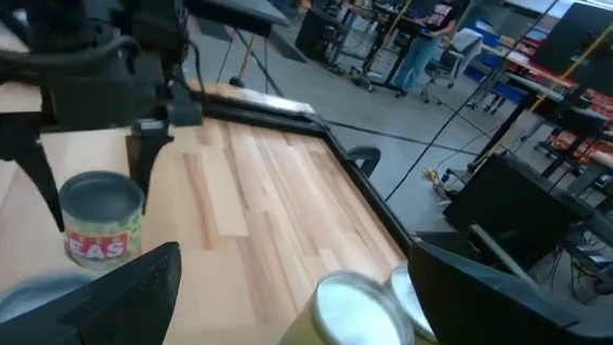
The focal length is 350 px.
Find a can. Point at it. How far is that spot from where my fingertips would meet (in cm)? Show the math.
Where the fingertips would meet: at (301, 254), depth ≈ 10.9 cm
Can: at (347, 339), depth ≈ 19.9 cm
Forward = object depth - fingertip depth = 19.9 - 10.9 = 9.0 cm
Right of the fingertips ≈ 3.5 cm
Down from the fingertips ≈ 6.4 cm
Distance = sqrt(forward^2 + right^2 + down^2) = sqrt(9.0^2 + 3.5^2 + 6.4^2) = 11.6 cm
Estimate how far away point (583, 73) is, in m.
2.18
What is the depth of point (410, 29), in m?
4.24
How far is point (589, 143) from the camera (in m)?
2.39
